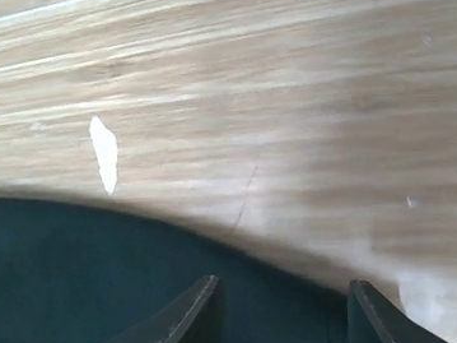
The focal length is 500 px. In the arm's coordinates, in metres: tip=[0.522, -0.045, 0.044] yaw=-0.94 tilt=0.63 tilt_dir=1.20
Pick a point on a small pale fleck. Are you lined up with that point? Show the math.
Small pale fleck: at (105, 142)
Spot straight below the gripper: (313, 251)
Error right in the image ≈ -0.084 m
Error up in the image ≈ 0.032 m
Image right, in the arm's axes = (cos(yaw), sin(yaw)) = (cos(-0.94), sin(-0.94)) = (0.590, -0.808)
Image up, in the arm's axes = (-sin(yaw), cos(yaw)) = (0.808, 0.590)
Move = error right × image right + error up × image up = -0.084 × (0.590, -0.808) + 0.032 × (0.808, 0.590) = (-0.024, 0.087) m
Target = tip + move = (0.522, -0.045) + (-0.024, 0.087) = (0.498, 0.042) m
Distance to move = √((-0.024)² + 0.087²) = 0.090 m
Lined up (within 0.02 m)? 0.090 ≥ 0.02, so no
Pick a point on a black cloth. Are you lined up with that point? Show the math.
Black cloth: at (8, 286)
Spot straight below the gripper: (313, 251)
Error right in the image ≈ -0.149 m
Error up in the image ≈ -0.040 m
Image right, in the arm's axes = (cos(yaw), sin(yaw)) = (cos(-0.94), sin(-0.94)) = (0.590, -0.808)
Image up, in the arm's axes = (-sin(yaw), cos(yaw)) = (0.808, 0.590)
Move = error right × image right + error up × image up = -0.149 × (0.590, -0.808) + (-0.040) × (0.808, 0.590) = (-0.120, 0.097) m
Target = tip + move = (0.522, -0.045) + (-0.120, 0.097) = (0.402, 0.052) m
Distance to move = √((-0.120)² + 0.097²) = 0.154 m
Lined up (within 0.02 m)? 0.154 ≥ 0.02, so no
